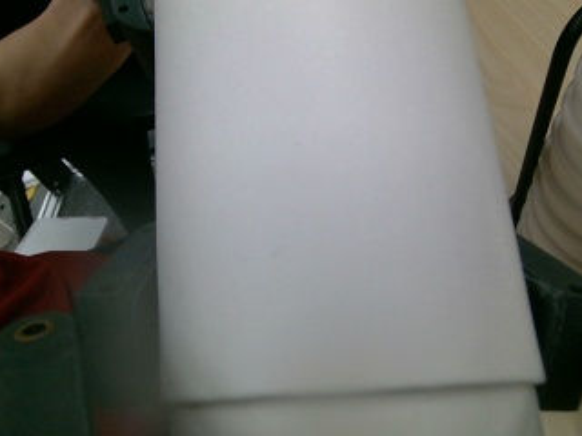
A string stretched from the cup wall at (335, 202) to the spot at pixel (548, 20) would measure 406 mm.
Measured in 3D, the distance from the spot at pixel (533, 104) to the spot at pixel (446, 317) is 302 mm.
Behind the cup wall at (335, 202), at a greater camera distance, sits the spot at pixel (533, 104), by 236 mm.
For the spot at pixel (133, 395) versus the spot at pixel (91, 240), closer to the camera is the spot at pixel (133, 395).
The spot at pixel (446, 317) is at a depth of 58 mm.
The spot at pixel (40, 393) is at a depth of 51 mm.
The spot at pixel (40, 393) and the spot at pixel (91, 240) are 1061 mm apart.
